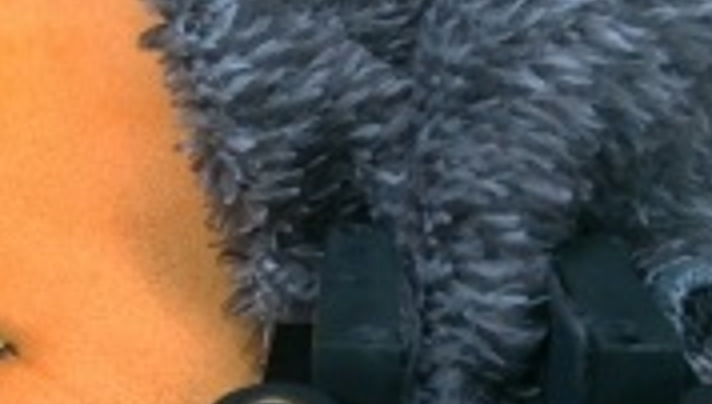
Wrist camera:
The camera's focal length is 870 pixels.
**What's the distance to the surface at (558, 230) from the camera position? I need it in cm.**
9

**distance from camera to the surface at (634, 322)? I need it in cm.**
8

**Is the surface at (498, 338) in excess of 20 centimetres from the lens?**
No

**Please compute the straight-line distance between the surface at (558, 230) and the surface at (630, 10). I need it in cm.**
2

